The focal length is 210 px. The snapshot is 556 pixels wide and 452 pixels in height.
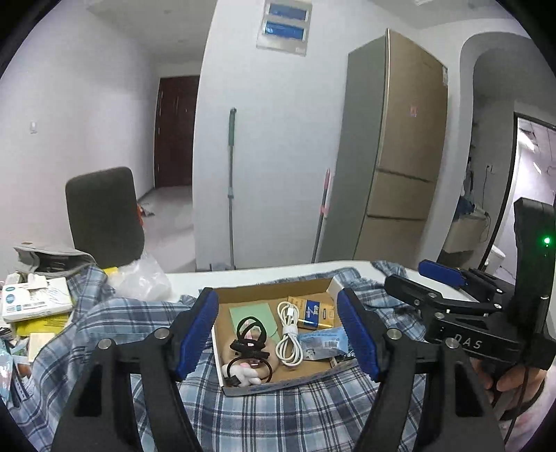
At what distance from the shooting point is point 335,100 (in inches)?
46.93

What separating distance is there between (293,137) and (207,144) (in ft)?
1.79

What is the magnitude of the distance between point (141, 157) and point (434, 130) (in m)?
3.69

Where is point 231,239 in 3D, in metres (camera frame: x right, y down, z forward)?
(-0.320, 0.032, 1.469)

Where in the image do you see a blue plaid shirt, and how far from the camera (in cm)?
(278,417), 19.5 cm

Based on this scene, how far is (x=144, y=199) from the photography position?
3.01 m

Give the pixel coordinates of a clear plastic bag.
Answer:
(142, 278)

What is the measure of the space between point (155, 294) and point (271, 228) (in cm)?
121.7

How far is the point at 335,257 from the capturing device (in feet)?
4.67

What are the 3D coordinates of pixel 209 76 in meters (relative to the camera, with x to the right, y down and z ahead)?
(-0.416, -0.960, 0.985)

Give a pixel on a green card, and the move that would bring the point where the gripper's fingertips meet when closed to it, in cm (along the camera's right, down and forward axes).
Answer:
(250,311), offset (-4.8, 9.8, 22.0)

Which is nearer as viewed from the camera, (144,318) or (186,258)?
(144,318)

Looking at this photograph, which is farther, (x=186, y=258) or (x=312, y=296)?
(x=186, y=258)

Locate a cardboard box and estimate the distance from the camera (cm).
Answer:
(274,287), 38.4 cm

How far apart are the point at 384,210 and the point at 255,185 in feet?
2.64

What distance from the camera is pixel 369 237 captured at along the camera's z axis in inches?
43.96

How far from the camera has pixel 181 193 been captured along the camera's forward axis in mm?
3456

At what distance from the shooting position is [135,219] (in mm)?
890

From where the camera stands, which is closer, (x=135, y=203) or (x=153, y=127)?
(x=135, y=203)

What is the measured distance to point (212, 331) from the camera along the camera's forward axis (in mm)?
266

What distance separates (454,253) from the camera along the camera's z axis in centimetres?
162.8

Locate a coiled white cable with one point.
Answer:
(288, 337)
